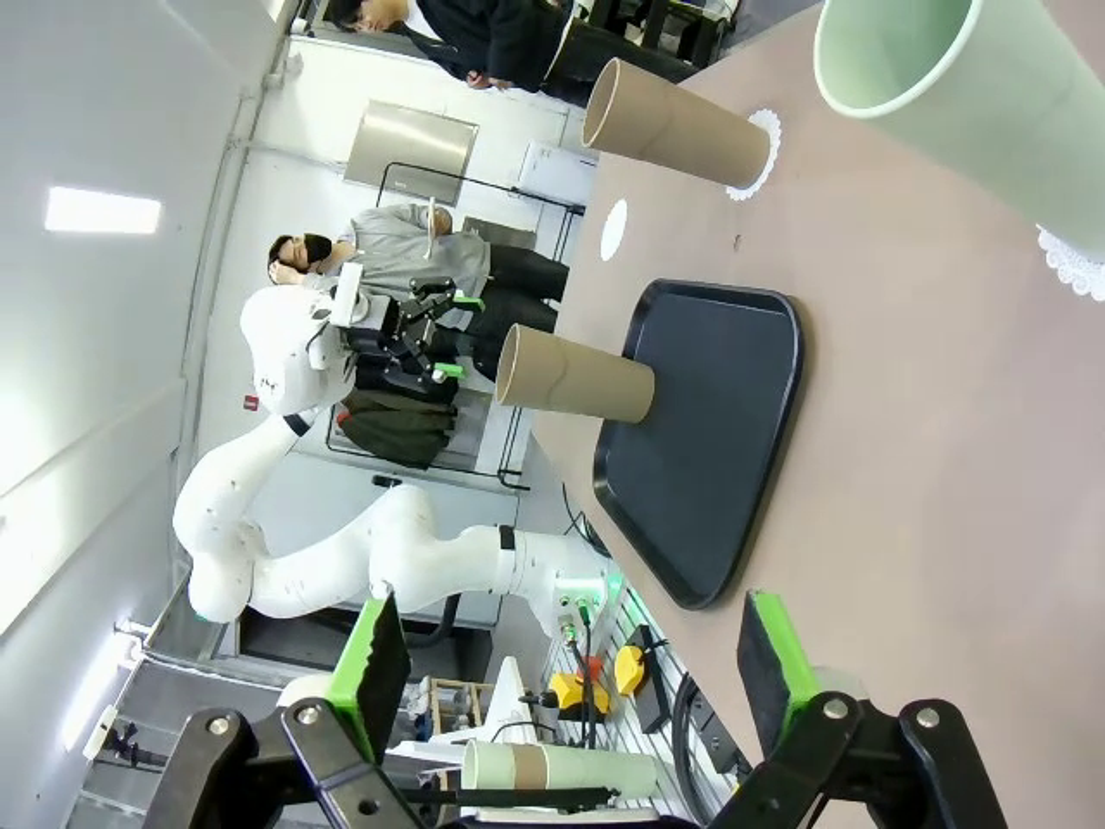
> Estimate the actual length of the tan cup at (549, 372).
The true length of the tan cup at (549, 372), not its pixel size, is 16.9 cm.
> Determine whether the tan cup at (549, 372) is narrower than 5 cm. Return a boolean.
False
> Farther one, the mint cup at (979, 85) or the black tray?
Between the mint cup at (979, 85) and the black tray, the object deeper in the scene is the black tray.
